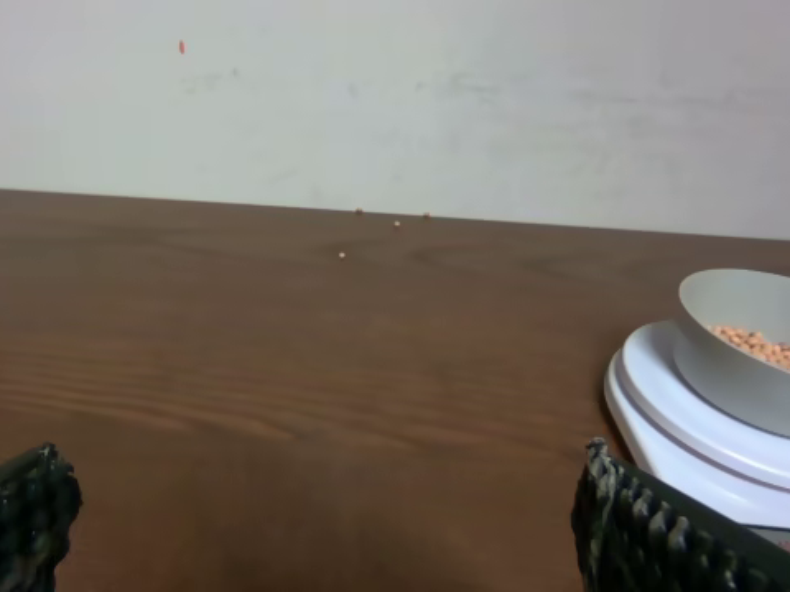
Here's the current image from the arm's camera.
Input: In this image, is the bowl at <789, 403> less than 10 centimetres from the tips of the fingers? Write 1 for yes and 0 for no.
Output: 0
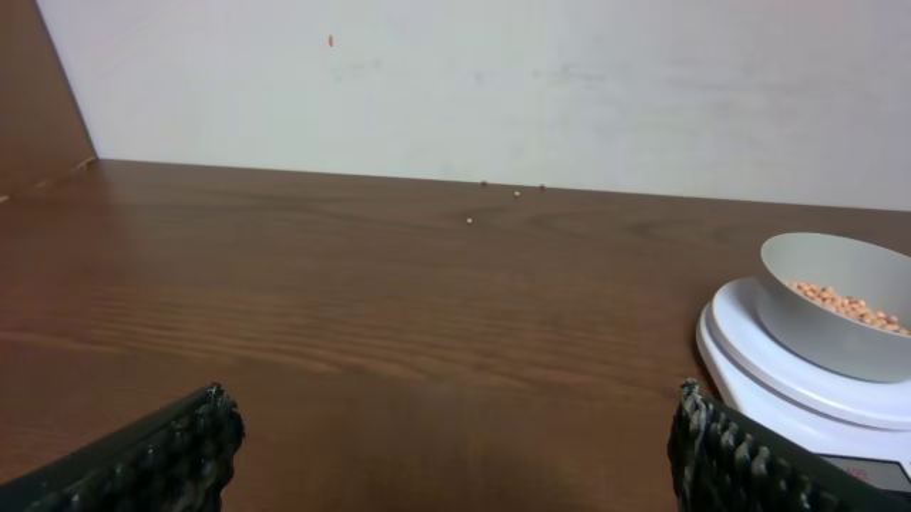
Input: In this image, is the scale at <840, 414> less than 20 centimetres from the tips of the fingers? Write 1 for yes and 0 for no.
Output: 0
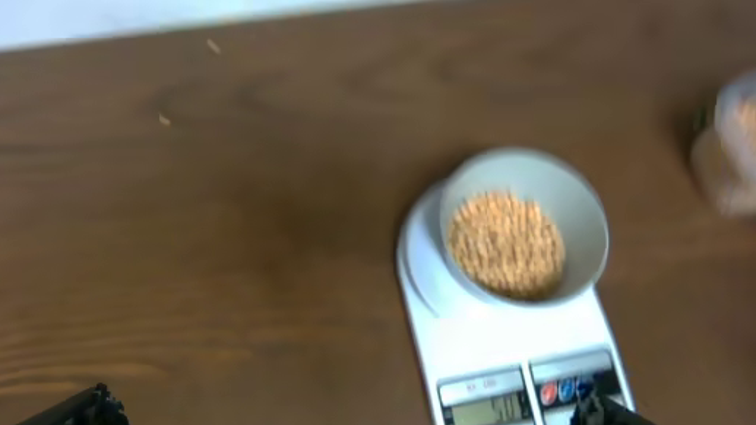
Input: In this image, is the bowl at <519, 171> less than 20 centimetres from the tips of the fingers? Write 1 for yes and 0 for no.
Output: 0
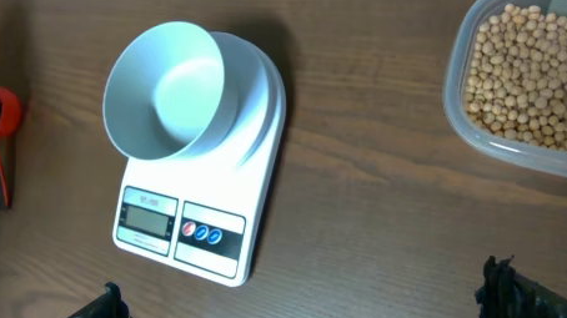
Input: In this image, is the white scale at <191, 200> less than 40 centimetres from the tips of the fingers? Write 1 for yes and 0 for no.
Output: 1
